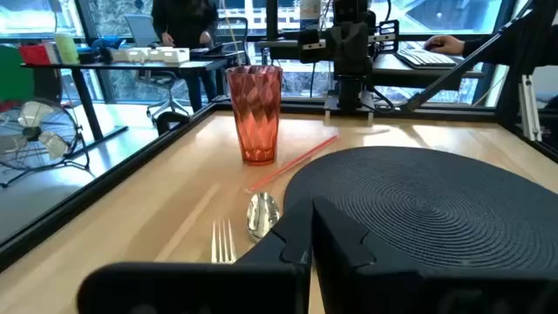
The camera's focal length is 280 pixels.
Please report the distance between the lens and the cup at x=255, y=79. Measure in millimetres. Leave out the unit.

444

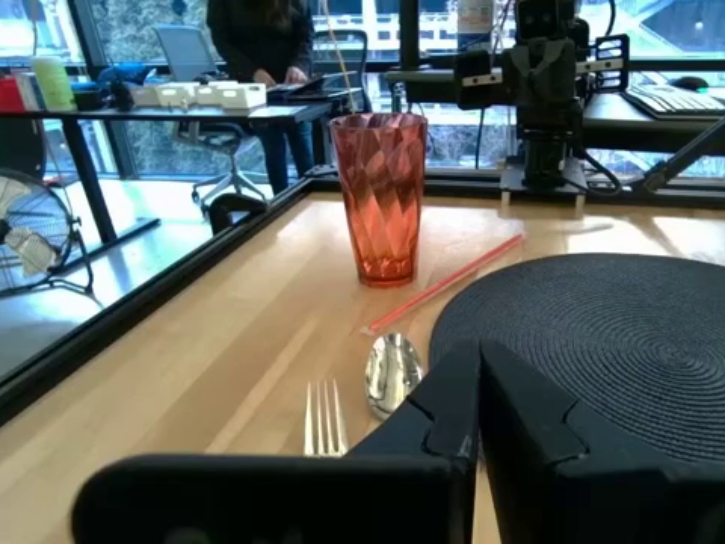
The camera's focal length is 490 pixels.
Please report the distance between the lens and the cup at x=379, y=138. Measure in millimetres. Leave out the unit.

444

